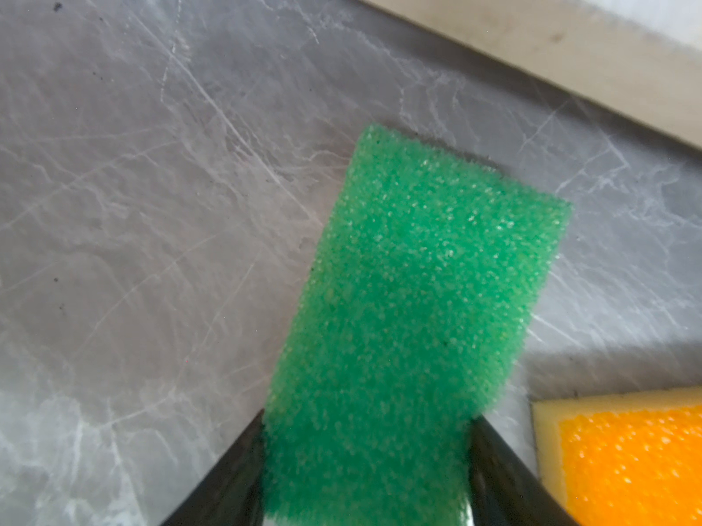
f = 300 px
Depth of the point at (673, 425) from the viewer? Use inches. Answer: 3.2 inches
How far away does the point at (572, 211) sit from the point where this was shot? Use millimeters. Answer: 105 millimeters
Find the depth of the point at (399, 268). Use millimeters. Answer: 86 millimeters
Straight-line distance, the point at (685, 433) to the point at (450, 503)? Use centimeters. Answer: 7.1 centimeters
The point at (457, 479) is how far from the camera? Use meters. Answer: 0.082 meters
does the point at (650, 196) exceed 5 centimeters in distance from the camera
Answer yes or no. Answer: yes
